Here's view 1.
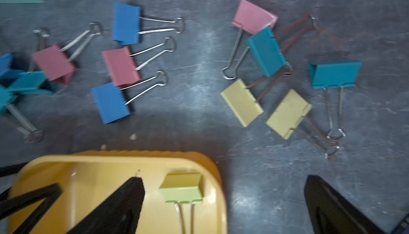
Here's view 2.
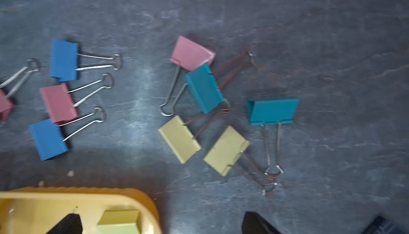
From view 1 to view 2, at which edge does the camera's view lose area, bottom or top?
Bottom

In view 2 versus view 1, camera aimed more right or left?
Right

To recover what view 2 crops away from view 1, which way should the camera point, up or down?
Down

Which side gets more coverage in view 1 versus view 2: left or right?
Left

